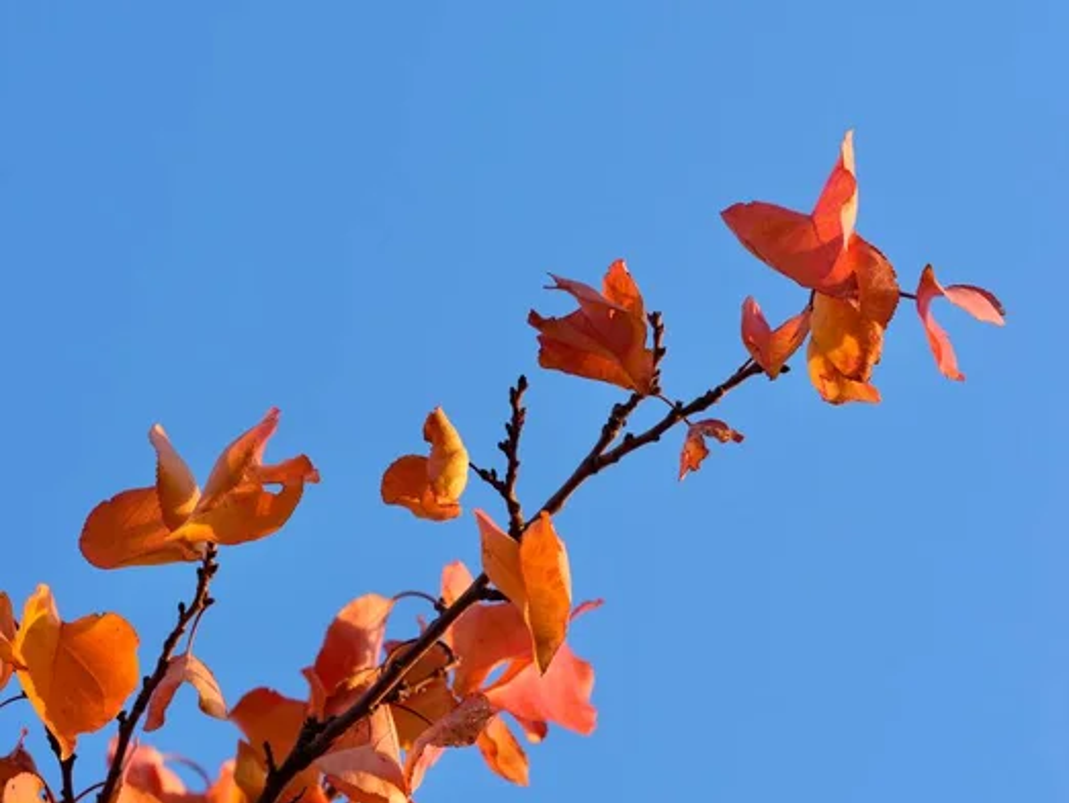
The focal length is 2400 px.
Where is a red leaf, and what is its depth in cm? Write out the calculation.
Position in the image: (959, 300)
Edge pixels: (945, 373), (957, 285)
Size in the image = sqrt((957 - 945)^2 + (373 - 285)^2) = 89 px
True size: about 3.9 cm
Depth = focal length * true size / size in the image = 2400 * 3.9 / 89 = 105.2 cm
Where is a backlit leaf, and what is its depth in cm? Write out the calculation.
Position in the image: (74, 666)
Edge pixels: (44, 584), (97, 730)
Size in the image = sqrt((97 - 44)^2 + (730 - 584)^2) = 155 px
True size: about 6.7 cm
Depth = focal length * true size / size in the image = 2400 * 6.7 / 155 = 103.7 cm
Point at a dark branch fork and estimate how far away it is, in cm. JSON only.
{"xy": [158, 672], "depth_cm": 107.6}
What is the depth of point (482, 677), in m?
1.087
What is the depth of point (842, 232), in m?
1.021
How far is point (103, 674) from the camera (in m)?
1.048
